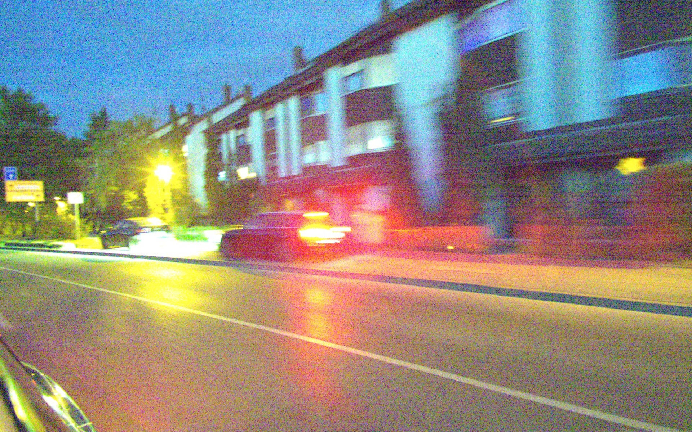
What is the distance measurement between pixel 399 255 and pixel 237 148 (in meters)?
20.4

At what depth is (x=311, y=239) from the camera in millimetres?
9851

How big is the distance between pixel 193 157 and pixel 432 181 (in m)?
24.5

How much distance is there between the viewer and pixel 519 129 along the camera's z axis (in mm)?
10827

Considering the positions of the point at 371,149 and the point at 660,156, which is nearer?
the point at 660,156

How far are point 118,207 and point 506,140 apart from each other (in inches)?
1139

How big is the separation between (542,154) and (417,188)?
3.40 m

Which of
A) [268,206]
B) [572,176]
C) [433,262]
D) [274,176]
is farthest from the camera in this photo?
[274,176]

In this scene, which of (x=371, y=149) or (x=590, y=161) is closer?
(x=590, y=161)

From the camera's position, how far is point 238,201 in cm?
2232

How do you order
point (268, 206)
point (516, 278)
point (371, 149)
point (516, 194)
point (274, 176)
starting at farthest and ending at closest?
point (274, 176) → point (268, 206) → point (371, 149) → point (516, 194) → point (516, 278)

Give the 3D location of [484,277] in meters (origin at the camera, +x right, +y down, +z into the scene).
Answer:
(2.89, 1.23, 7.22)

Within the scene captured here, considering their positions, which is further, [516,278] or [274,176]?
[274,176]

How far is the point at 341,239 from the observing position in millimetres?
10465

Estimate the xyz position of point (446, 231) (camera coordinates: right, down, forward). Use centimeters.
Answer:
(304, 46, 1033)

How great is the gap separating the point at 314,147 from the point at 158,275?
11269 millimetres

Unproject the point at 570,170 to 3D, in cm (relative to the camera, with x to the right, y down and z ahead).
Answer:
(641, -120, 1003)

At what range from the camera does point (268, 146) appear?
22.4 metres

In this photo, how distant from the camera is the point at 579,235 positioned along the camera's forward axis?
8252 millimetres

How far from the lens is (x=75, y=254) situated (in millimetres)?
17593

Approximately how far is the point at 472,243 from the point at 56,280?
11301 mm

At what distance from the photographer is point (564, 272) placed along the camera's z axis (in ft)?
23.6

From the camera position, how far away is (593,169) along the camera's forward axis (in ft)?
33.5
